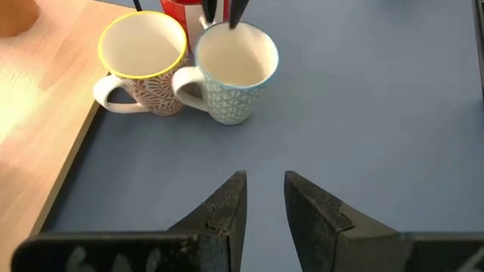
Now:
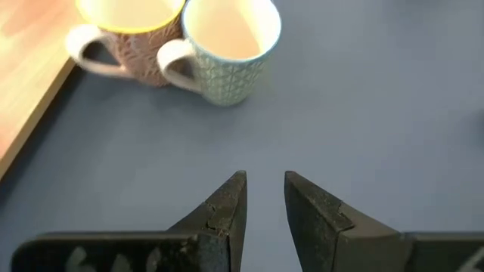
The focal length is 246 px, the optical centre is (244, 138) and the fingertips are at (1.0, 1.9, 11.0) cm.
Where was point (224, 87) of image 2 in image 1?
[228, 108]
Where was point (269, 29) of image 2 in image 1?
[268, 60]
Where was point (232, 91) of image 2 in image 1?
[234, 113]
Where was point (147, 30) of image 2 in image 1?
[158, 74]
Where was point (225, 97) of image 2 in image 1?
[229, 117]
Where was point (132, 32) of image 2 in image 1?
[146, 76]
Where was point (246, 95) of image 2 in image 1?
[248, 115]
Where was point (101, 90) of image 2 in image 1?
[123, 123]
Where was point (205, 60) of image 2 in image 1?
[212, 86]
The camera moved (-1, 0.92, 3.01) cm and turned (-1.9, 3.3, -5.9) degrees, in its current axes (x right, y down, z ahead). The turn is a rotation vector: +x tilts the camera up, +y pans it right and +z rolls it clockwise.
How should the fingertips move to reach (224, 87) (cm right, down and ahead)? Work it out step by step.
In image 1: (228, 108)
Lens distortion: small, but the point shifts too little to triangulate reliably
Depth ≈ 24.2 cm
Right of the camera = (x - centre x) * depth / focal length = (224 - 244) * 24.2 / 246 = -2.0 cm
Down from the camera = (y - centre y) * depth / focal length = (87 - 138) * 24.2 / 246 = -5.0 cm
Offset = (right, down, depth) - fingertips = (-2.0, -5.0, 24.2) - (1.0, 1.9, 11.0) = (-3.0, -6.9, 13.2) cm
Between the fingers? no
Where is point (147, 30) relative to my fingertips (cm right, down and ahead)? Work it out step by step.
In image 1: (158, 74)
Lens distortion: small
Without the rotation = (158, 74) rotated by (1.9, -3.3, 5.9) degrees = (149, 54)
Parallax in y = 54 - 30 = 24 px
Pixels from centre = 54 - 138 = -84 px
Depth = (focal length * move down - pixels from centre * move ahead) / parallax = (246 * 0.92 - (-84) * 3.01) / 24 = (226.32 - (-252.84)) / 24 = 479.16 / 24 = 20.0 cm
Right of the camera = (x - centre x) * depth / focal length = (147 - 244) * 20.0 / 246 = -7.9 cm
Down from the camera = (y - centre y) * depth / focal length = (30 - 138) * 20.0 / 246 = -8.8 cm
Offset = (right, down, depth) - fingertips = (-7.9, -8.8, 20.0) - (1.0, 1.9, 11.0) = (-8.9, -10.7, 9.0) cm
Between the fingers? no
